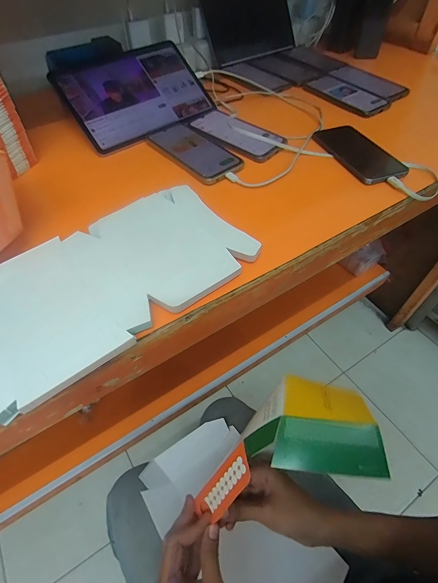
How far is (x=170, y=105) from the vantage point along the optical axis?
571mm

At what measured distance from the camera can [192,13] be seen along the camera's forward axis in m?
0.70

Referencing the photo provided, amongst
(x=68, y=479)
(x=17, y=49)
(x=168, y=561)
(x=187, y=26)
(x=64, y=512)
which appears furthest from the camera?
(x=64, y=512)

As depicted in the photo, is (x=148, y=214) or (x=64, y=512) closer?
(x=148, y=214)

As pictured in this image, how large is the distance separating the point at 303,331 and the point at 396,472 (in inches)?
18.98

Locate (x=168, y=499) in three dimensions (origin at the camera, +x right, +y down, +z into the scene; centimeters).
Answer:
(-8.0, 32.5, 49.1)

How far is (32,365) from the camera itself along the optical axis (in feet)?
0.93

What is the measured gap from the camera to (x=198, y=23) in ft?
2.33

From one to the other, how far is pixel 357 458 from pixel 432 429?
95.5 cm

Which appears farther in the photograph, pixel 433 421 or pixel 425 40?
pixel 433 421

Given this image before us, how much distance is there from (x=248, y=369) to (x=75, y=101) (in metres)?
0.82

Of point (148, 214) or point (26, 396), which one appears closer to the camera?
point (26, 396)

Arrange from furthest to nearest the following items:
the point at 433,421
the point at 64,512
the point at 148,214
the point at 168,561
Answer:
the point at 433,421 → the point at 64,512 → the point at 148,214 → the point at 168,561

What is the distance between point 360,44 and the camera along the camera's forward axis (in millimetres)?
778

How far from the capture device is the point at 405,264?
1111 mm

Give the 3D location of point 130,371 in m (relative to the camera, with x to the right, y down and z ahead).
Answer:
(-0.098, 0.089, 0.348)

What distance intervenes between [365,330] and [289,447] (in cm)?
105.1

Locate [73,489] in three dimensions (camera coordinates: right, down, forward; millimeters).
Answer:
(-449, 611, 966)

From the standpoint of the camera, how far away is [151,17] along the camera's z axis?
0.66 meters

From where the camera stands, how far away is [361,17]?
0.74 metres

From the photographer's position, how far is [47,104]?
71.6 centimetres

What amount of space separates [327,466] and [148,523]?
0.32 m

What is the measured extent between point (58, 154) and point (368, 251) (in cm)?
98.6
